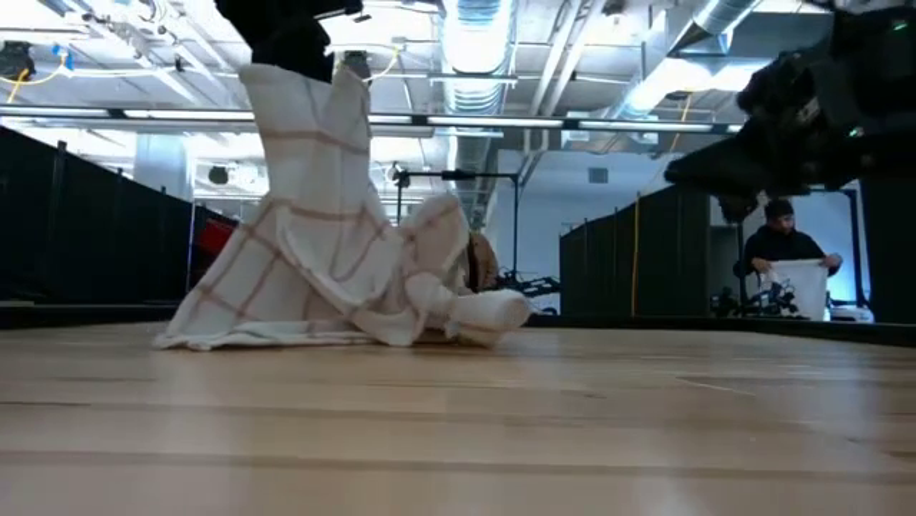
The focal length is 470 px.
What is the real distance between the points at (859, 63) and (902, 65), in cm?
2.7
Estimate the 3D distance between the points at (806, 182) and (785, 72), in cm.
9.1
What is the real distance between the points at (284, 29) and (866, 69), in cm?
45.7
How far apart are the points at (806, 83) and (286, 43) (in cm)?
36.4
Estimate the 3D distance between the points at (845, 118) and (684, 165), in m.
0.11
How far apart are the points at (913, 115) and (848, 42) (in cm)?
7.9
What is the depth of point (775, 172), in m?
0.35
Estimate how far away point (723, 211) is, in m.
0.48
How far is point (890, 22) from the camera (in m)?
0.36
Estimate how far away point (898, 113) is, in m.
0.36
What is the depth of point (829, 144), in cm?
30.4
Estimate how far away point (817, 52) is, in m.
0.37
